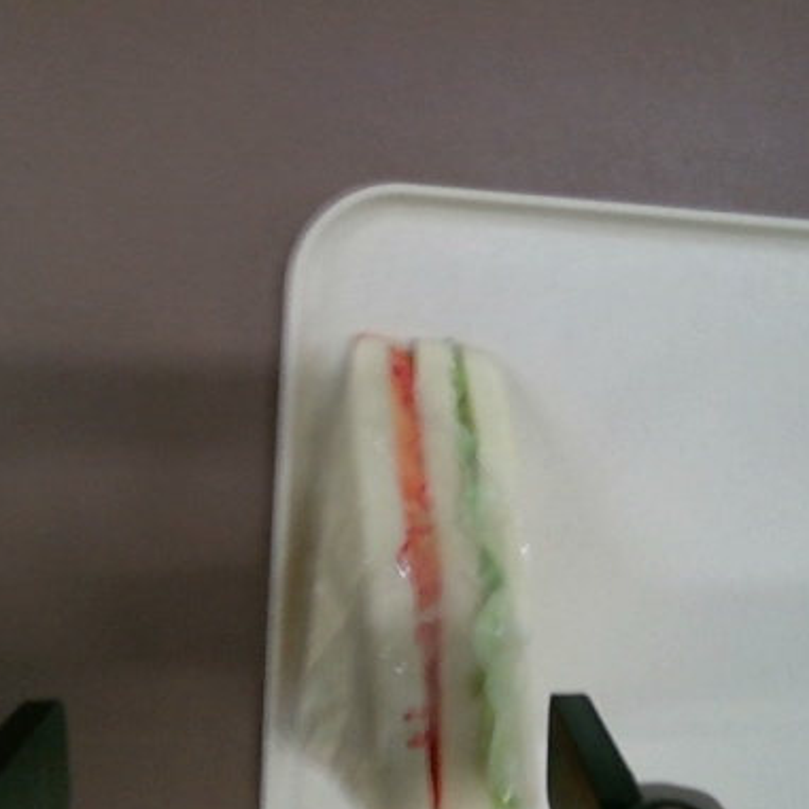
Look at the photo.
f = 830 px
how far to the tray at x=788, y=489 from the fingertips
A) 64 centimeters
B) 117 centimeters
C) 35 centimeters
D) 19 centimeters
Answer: D
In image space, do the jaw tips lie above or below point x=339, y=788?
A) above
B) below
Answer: A
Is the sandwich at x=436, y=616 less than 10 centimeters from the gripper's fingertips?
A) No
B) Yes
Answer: B
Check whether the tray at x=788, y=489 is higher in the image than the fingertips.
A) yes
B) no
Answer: A
